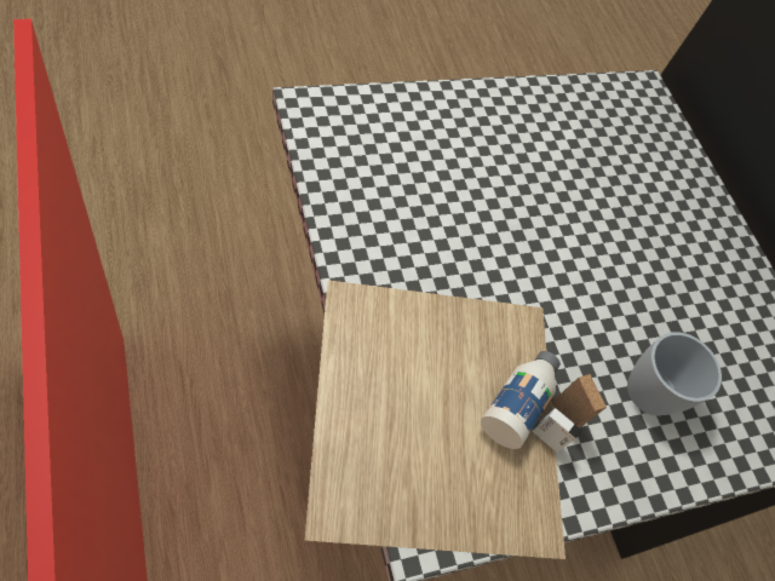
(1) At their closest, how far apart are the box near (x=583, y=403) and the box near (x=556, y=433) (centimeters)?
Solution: 1.5
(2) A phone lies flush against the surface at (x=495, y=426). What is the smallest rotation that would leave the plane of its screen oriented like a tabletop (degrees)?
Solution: 90
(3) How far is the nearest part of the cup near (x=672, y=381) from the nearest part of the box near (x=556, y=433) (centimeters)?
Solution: 11.1
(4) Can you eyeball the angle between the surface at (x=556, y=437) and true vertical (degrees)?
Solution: 0
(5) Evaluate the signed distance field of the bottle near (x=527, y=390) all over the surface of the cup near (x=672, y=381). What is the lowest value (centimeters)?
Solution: 9.6
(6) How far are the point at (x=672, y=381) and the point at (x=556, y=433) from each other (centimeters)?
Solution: 20.7
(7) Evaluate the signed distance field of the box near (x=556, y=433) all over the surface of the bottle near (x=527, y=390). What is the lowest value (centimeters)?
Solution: 0.5
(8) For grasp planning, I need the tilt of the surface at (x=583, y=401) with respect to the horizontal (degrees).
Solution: 89
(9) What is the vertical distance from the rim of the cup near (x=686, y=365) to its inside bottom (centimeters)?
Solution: 7.8
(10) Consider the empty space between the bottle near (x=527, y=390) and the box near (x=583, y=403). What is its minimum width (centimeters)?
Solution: 0.7
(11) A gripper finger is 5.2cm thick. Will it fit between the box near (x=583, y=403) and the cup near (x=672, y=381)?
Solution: yes
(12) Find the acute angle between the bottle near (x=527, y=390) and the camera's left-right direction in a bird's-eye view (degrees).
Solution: 54
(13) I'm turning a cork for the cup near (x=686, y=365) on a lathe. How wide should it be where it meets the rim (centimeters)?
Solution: 8.2
